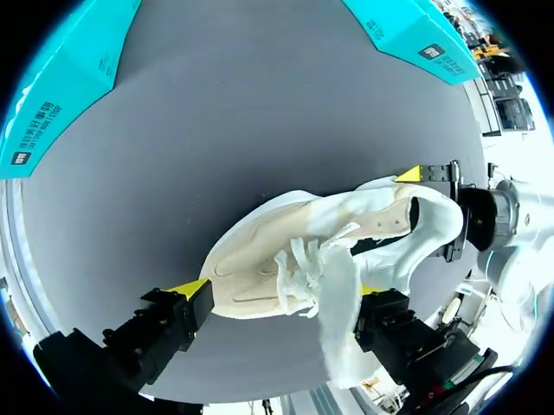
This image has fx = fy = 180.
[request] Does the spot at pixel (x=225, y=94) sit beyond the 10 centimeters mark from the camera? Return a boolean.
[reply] True
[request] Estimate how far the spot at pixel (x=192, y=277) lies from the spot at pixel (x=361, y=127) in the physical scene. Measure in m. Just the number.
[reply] 0.284
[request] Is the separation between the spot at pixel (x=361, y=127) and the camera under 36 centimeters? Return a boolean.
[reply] True
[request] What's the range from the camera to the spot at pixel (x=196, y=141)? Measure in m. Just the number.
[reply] 0.173
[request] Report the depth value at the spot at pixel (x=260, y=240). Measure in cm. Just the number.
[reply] 14.9
